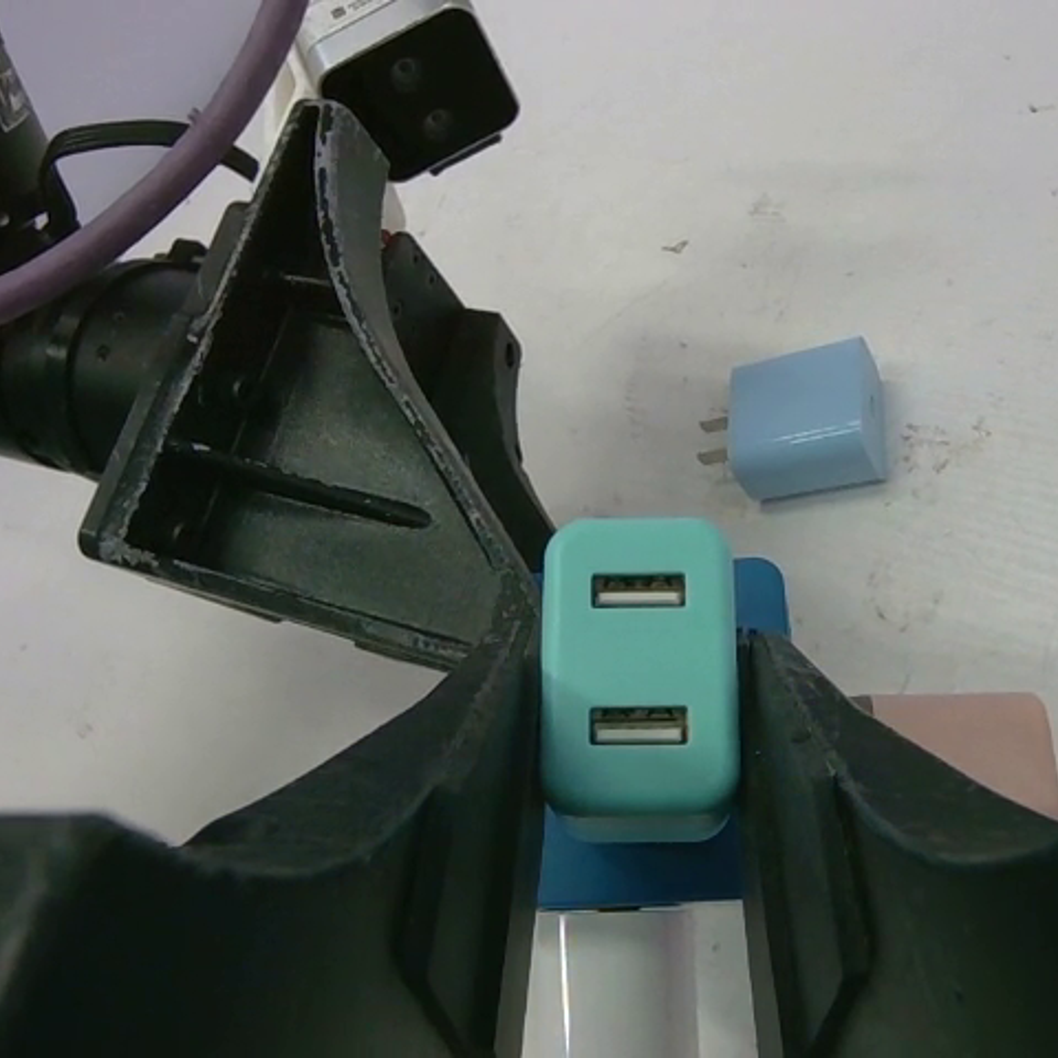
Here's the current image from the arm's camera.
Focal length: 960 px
Q1. In a mirror-image copy of the picture, is the teal plug at pixel (642, 759) farther left than the light blue plug at pixel (805, 446)?
A1. No

Q2. To give the teal plug at pixel (642, 759) more sideways clearance from the light blue plug at pixel (805, 446), which way should the teal plug at pixel (642, 759) be slid in the image, right or left?
A2. Left

